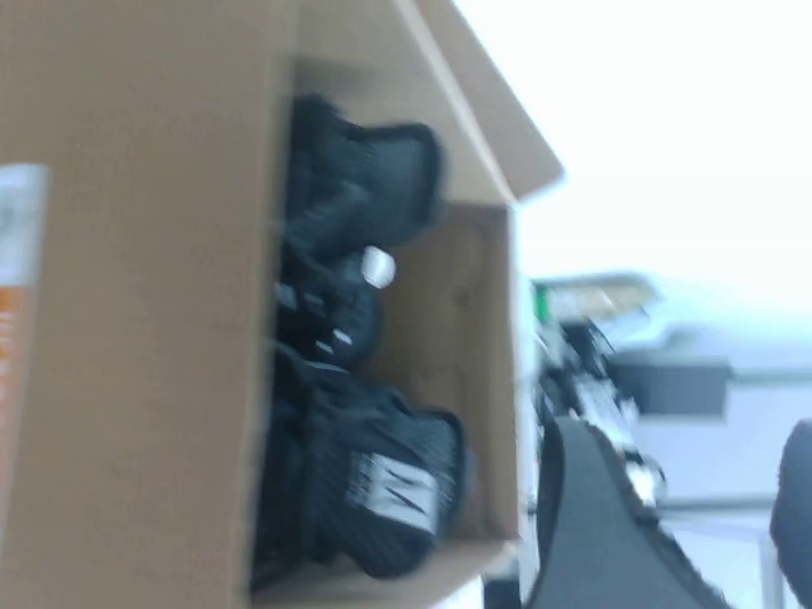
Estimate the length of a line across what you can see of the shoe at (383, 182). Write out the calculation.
Physical span ≈ 6.3 cm
Edge pixels: (288, 176), (440, 186)
Span in pixels = √((440 − 288)² + (186 − 176)²) = 152 px
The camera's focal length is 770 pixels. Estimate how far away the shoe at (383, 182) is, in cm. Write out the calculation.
Depth = focal length × physical span ÷ span in pixels = 770 × 6.3 ÷ 152 = 31.9 cm
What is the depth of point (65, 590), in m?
0.162
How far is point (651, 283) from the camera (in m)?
1.563
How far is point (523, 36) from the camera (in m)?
0.671
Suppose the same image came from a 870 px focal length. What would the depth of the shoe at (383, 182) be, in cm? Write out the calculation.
Depth = focal length × physical span ÷ span in pixels = 870 × 6.3 ÷ 152 = 36.1 cm
